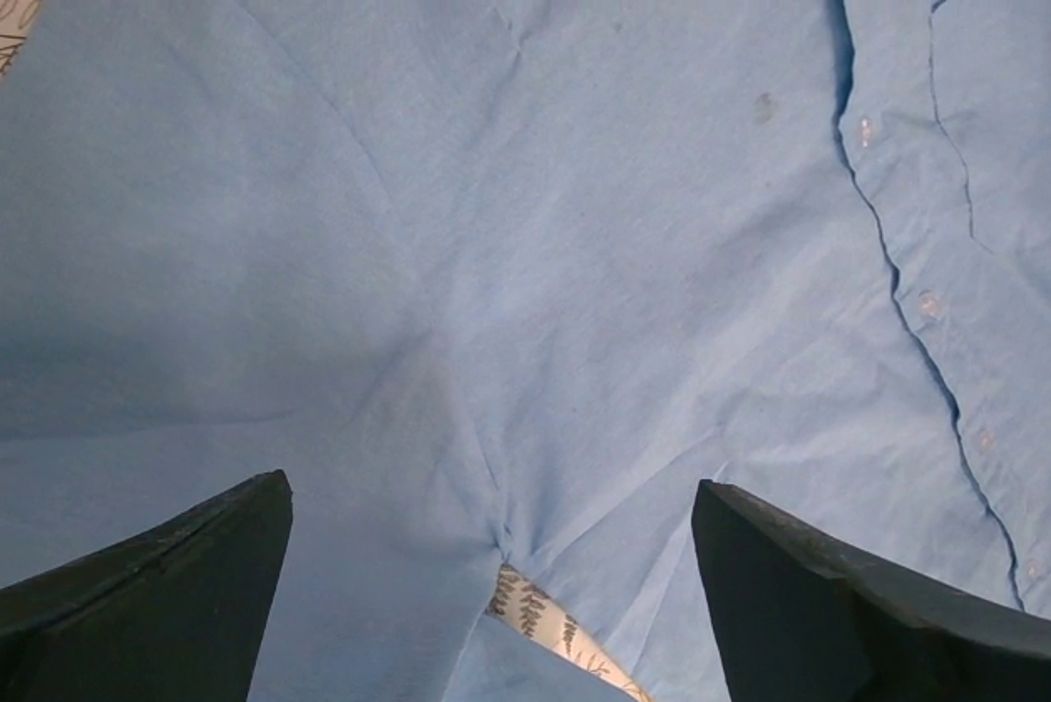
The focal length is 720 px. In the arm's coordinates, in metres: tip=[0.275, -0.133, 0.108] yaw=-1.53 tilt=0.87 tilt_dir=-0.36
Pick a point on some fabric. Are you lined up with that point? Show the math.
Fabric: at (516, 260)
Where the gripper would land, going straight down: (374, 442)
Gap right in the image ≈ 0.051 m
Gap up in the image ≈ 0.061 m
Image right, in the arm's axes = (cos(yaw), sin(yaw)) = (cos(-1.53), sin(-1.53)) = (0.041, -0.999)
Image up, in the arm's axes = (-sin(yaw), cos(yaw)) = (0.999, 0.041)
Move = gap right × image right + gap up × image up = 0.051 × (0.041, -0.999) + 0.061 × (0.999, 0.041) = (0.063, -0.048) m
Goal = tip + move = (0.275, -0.133) + (0.063, -0.048) = (0.338, -0.181) m
Length of the move = √(0.063² + (-0.048)²) = 0.079 m
Lined up (within 0.02 m)? 0.079 ≥ 0.02, so no
